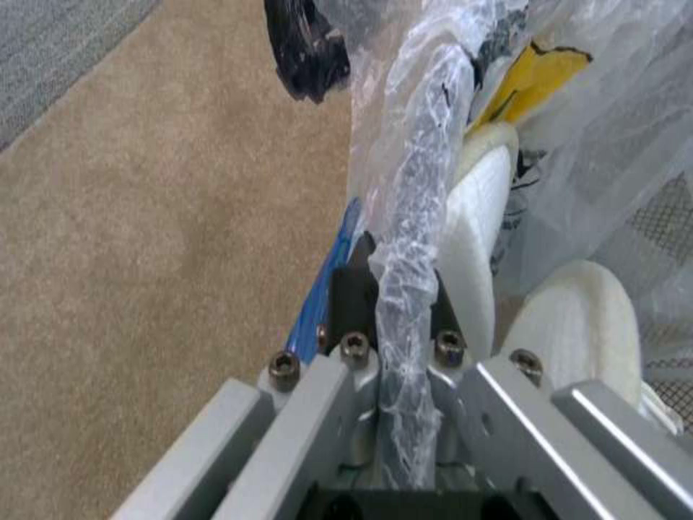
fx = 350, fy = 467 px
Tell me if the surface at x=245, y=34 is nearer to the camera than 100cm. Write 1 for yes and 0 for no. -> 1
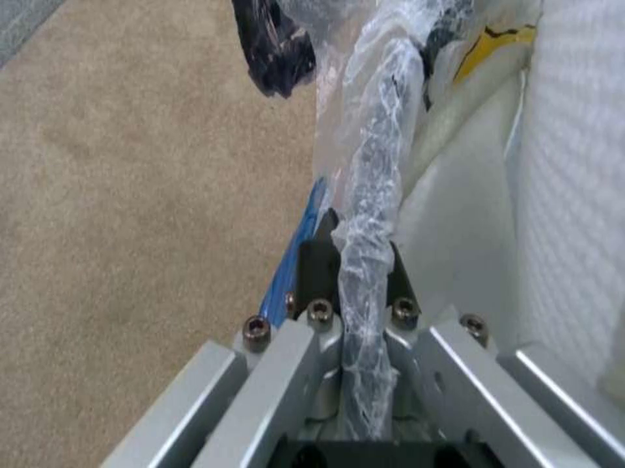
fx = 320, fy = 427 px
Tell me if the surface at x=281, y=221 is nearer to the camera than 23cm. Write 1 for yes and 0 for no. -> 0
